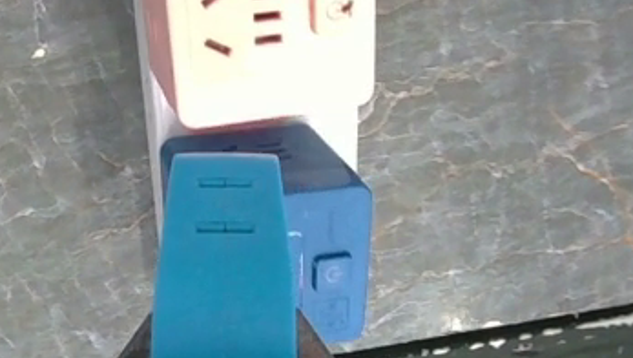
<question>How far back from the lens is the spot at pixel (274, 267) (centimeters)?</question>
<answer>10.4 centimeters.</answer>
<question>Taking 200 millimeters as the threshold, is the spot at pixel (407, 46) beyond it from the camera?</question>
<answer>Yes.</answer>
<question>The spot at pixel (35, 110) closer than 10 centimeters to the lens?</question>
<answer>No.</answer>
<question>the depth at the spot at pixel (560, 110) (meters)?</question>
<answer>0.380 meters.</answer>
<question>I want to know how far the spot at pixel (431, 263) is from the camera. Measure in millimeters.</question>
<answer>389 millimeters.</answer>
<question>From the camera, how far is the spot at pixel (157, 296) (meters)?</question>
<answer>0.098 meters.</answer>
